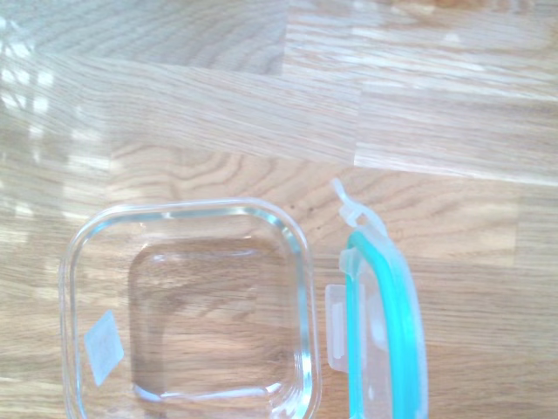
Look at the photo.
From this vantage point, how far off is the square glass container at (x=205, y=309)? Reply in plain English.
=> Its depth is about 31.7 centimeters.
